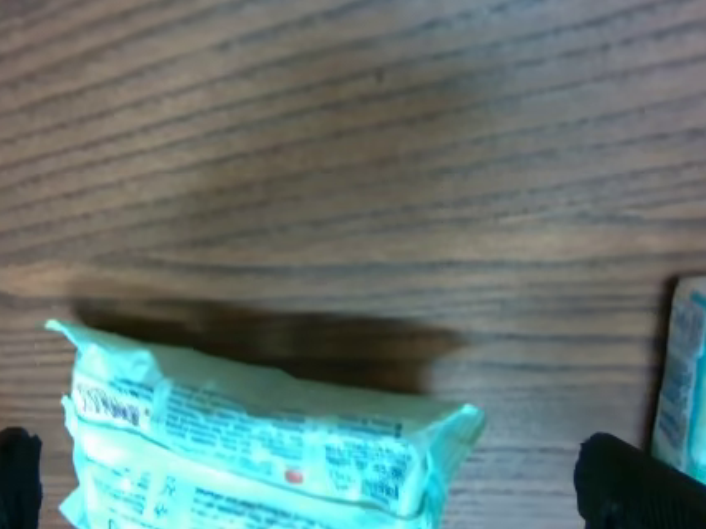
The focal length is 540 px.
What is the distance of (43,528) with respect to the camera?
200 millimetres

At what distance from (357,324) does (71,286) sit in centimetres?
9.3

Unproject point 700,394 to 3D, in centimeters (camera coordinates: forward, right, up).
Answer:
(13.5, 8.5, -3.2)

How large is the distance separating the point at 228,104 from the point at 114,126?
3.5cm

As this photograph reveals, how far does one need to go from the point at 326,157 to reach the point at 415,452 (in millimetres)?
82

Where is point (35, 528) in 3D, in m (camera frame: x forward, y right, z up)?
(0.092, -0.057, -0.047)

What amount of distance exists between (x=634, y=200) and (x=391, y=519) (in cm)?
10.6

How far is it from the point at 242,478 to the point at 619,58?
0.149 metres

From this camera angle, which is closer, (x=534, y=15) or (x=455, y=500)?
(x=534, y=15)

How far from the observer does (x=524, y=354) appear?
161mm

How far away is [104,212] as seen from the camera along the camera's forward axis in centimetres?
16.0

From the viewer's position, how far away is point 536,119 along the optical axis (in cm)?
14.1

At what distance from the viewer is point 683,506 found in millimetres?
71

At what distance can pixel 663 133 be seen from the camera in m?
0.140

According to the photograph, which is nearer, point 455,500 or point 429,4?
point 429,4

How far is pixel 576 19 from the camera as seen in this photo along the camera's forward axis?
0.134 metres

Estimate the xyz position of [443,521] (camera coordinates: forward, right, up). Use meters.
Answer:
(0.181, 0.030, -0.086)

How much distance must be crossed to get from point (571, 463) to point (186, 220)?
0.140 m

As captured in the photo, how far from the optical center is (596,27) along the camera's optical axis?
0.134 meters

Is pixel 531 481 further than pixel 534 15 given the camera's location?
Yes

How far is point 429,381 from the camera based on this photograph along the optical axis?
166 mm
